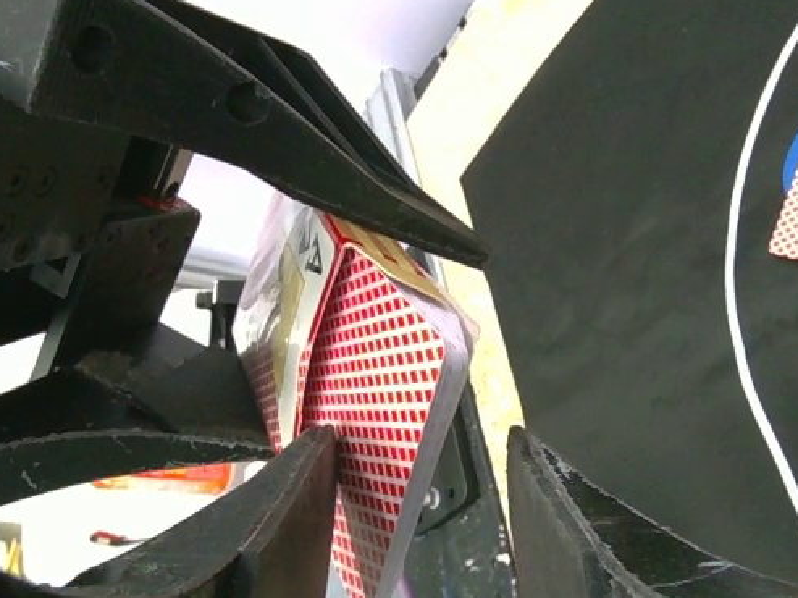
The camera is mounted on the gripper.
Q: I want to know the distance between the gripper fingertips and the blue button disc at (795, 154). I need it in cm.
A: 21.2 cm, roughly.
